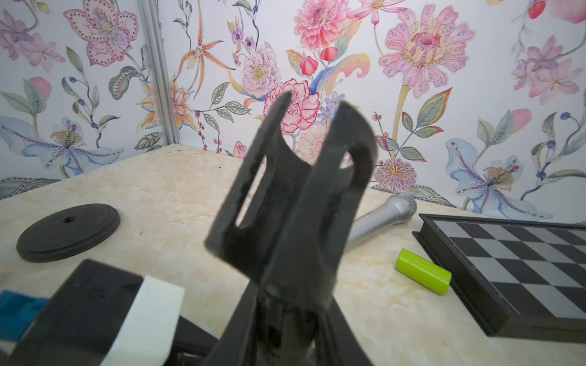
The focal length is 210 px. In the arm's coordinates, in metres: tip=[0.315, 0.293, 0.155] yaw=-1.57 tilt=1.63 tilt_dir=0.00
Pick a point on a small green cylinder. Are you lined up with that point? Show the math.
Small green cylinder: pixel (418, 268)
Where the gripper would land if lowered vertically: below the picture
Gap right in the picture ≈ 0.180 m
Gap up in the picture ≈ 0.139 m
Picture right, in the arm's axes = (cos(yaw), sin(yaw)) = (cos(-1.57), sin(-1.57)) = (0.001, -1.000)
Picture up, in the arm's axes = (-sin(yaw), cos(yaw)) = (1.000, 0.001)
Move = gap right · picture right + gap up · picture up = 0.180 · (0.001, -1.000) + 0.139 · (1.000, 0.001) = (0.139, -0.180) m
Goal = tip + move = (0.315, 0.293) + (0.139, -0.180) = (0.454, 0.113) m
Length of the move = √(0.139² + (-0.180)²) = 0.227 m
Lined up (within 0.02 m)? 0.227 ≥ 0.02, so no
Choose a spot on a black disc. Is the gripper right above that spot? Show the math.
Black disc: pixel (70, 231)
Where the gripper would land if lowered vertically: below the picture
Gap right in the picture ≈ -0.313 m
Gap up in the picture ≈ 0.174 m
Picture right, in the arm's axes = (cos(yaw), sin(yaw)) = (cos(-1.57), sin(-1.57)) = (0.001, -1.000)
Picture up, in the arm's axes = (-sin(yaw), cos(yaw)) = (1.000, 0.001)
Move = gap right · picture right + gap up · picture up = -0.313 · (0.001, -1.000) + 0.174 · (1.000, 0.001) = (0.174, 0.313) m
Goal = tip + move = (0.315, 0.293) + (0.174, 0.313) = (0.489, 0.606) m
Length of the move = √(0.174² + 0.313²) = 0.358 m
Lined up (within 0.02 m)? 0.358 ≥ 0.02, so no
